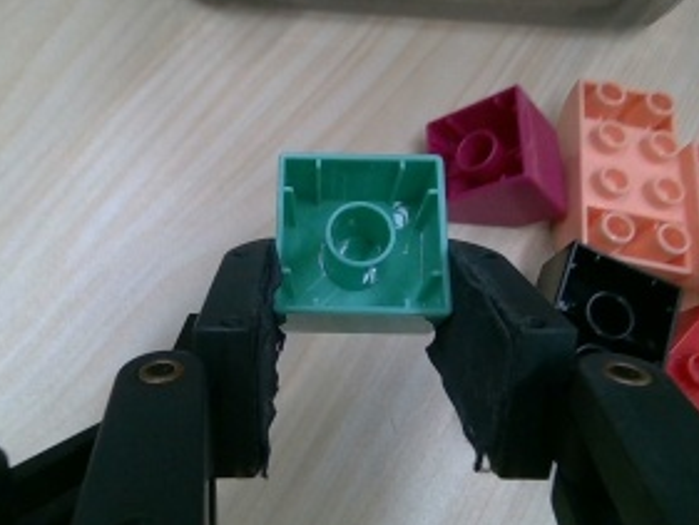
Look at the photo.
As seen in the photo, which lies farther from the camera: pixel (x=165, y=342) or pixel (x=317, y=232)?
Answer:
Pixel (x=165, y=342).
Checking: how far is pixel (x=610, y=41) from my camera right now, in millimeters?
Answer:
216 mm.
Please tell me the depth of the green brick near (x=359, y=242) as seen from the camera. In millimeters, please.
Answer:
115 mm.
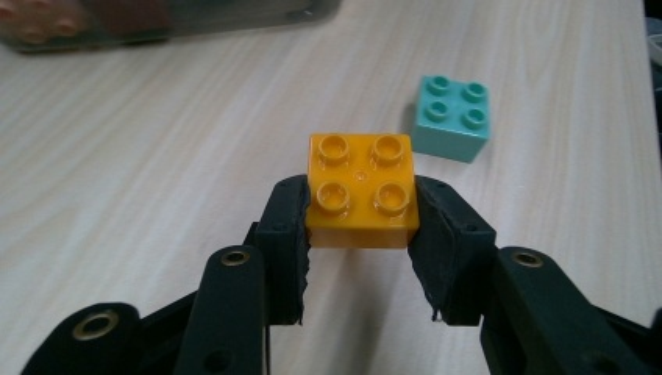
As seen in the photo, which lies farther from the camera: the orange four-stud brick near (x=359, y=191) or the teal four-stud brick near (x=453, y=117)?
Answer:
The teal four-stud brick.
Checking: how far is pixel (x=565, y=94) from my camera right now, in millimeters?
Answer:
187 mm.
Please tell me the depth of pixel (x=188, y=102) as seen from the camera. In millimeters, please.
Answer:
172 mm.
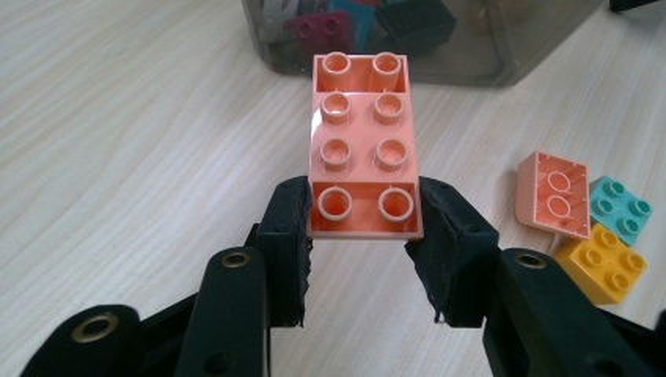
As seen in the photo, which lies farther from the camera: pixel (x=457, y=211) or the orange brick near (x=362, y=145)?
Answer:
The orange brick near (x=362, y=145).
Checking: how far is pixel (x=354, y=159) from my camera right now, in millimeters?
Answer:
102 mm.
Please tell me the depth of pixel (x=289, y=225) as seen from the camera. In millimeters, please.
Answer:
78 mm.
